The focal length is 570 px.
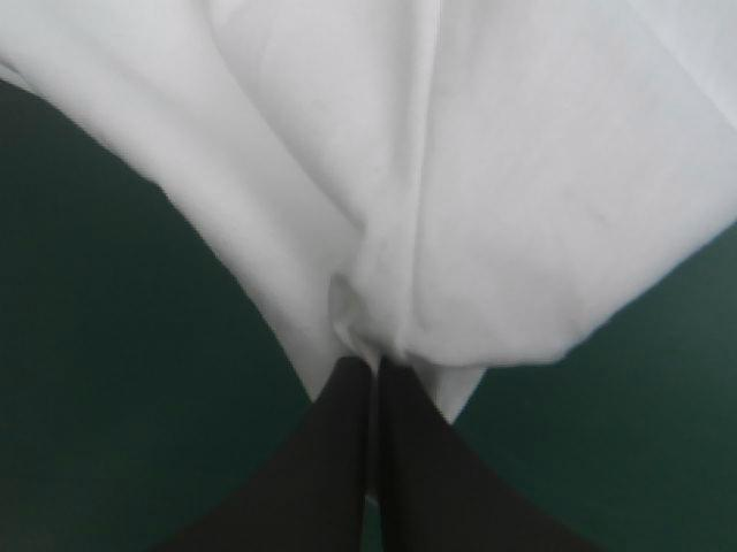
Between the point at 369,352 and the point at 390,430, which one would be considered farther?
the point at 369,352

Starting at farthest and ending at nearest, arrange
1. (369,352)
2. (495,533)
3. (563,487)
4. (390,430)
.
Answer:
(563,487)
(369,352)
(390,430)
(495,533)

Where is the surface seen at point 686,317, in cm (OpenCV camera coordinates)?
(8.2, 1.8, 14.8)

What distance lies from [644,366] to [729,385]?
21 millimetres

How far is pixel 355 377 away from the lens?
106 millimetres

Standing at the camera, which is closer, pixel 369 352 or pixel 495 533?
pixel 495 533

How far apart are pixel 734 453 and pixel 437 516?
5.03 inches

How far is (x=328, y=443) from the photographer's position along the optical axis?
0.277ft

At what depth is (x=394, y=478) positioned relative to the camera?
0.267ft

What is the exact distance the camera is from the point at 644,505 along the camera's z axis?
0.164 metres

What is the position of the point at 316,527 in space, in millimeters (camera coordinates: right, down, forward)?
(-6, 31, 63)

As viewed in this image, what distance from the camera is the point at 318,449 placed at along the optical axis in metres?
0.083

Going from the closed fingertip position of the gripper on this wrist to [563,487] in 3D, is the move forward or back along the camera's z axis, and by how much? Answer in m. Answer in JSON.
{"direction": "forward", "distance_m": 0.047}

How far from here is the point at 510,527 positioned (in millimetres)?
64

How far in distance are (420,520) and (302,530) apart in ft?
0.045

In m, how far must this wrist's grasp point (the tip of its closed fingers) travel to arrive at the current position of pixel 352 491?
0.044

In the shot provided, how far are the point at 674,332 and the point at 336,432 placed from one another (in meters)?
0.106

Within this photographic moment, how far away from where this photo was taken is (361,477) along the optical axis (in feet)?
0.316

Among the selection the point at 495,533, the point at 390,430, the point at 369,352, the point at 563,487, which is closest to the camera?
the point at 495,533

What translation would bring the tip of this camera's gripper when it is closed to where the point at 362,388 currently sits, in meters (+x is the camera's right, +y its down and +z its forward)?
(-0.002, -0.007, -0.020)

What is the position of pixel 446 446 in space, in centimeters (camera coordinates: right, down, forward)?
(1.2, 2.9, 8.4)

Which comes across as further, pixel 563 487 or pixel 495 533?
pixel 563 487

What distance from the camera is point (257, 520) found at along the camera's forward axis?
0.064 metres

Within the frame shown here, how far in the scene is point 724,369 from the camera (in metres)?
0.148

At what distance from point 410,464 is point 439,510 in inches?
0.48
